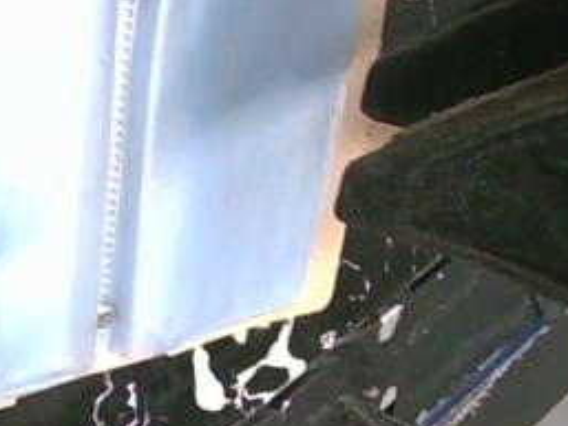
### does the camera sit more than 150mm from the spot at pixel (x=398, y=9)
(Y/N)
Y

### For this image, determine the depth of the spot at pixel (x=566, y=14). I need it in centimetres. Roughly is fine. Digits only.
20

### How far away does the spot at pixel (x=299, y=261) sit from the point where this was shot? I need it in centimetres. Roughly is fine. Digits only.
26

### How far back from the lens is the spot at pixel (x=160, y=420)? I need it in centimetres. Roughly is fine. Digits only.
25

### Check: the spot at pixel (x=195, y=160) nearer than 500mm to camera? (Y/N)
Y

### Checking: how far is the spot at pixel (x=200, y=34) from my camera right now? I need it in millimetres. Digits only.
203

